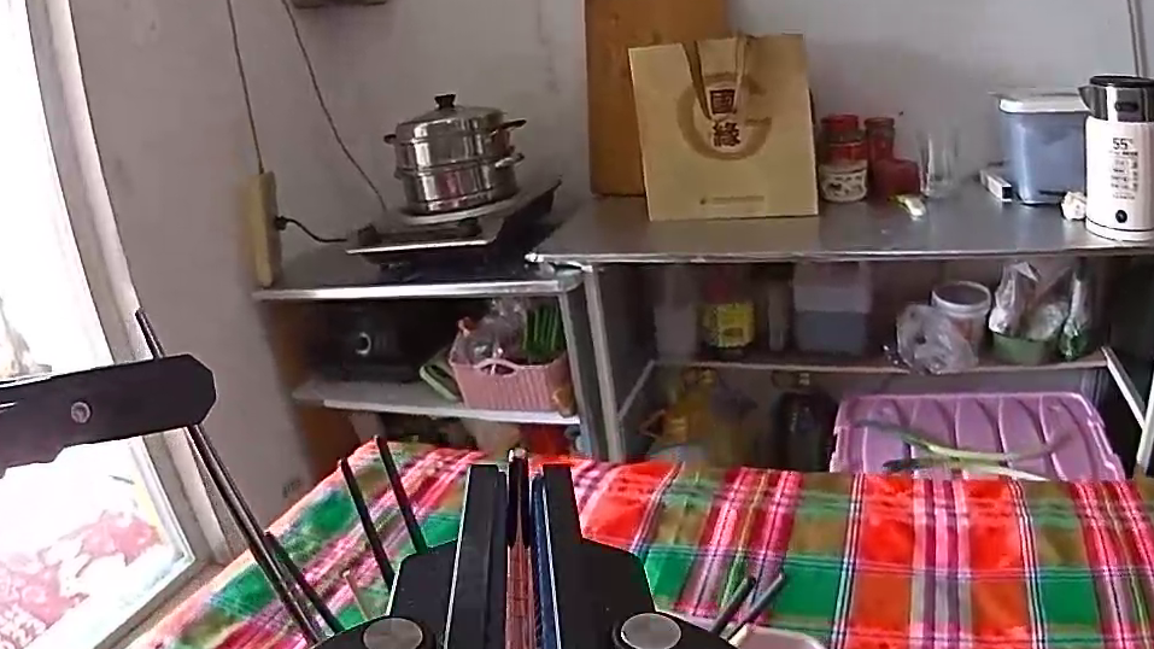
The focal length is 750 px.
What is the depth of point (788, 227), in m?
1.19
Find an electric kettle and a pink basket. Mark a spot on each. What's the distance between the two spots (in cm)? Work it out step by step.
Electric kettle: at (1128, 142), depth: about 78.4 cm
Pink basket: at (498, 387), depth: about 137.2 cm
Offset across the image: about 100.2 cm
Depth offset = 137.2 - 78.4 = 58.8 cm
Distance = sqrt(offset across the image^2 + depth offset^2) = sqrt(100.2^2 + 58.8^2) = 116.2 cm
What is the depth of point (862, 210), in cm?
121.1
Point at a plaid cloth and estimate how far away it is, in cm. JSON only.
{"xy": [1060, 617], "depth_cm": 34.8}
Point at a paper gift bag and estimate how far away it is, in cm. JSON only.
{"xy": [726, 126], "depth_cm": 123.1}
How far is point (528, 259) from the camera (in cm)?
126.1
